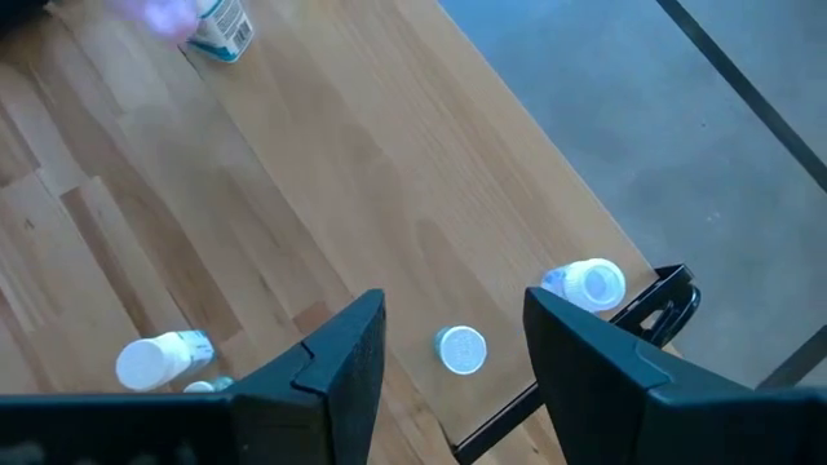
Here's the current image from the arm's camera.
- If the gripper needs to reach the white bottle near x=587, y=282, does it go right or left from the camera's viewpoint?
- Right.
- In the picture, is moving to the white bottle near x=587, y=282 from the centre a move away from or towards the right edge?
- Towards.
